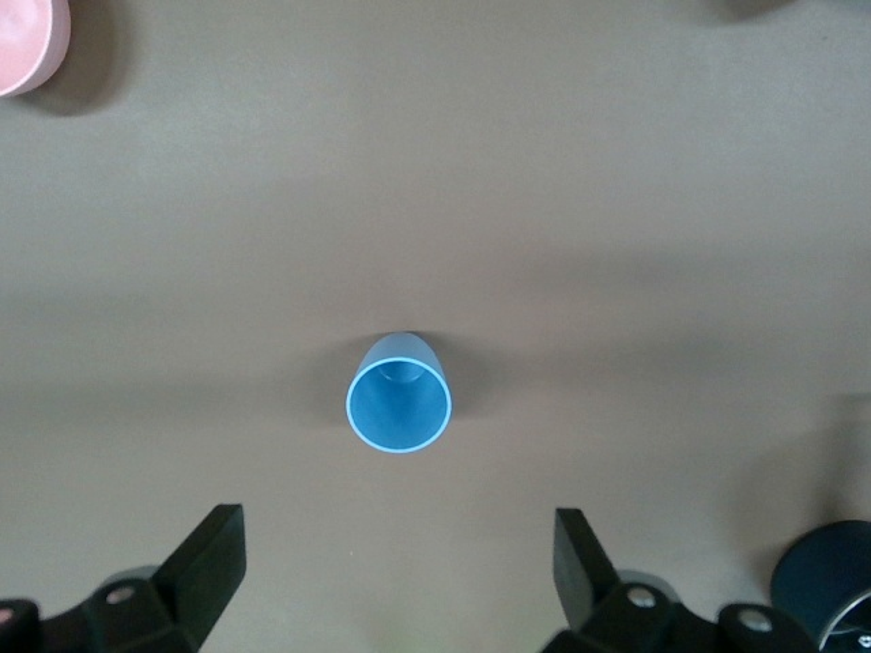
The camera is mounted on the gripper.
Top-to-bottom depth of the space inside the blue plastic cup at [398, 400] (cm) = 10.3 cm
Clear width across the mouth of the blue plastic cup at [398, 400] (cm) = 7.2 cm
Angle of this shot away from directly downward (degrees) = 17°
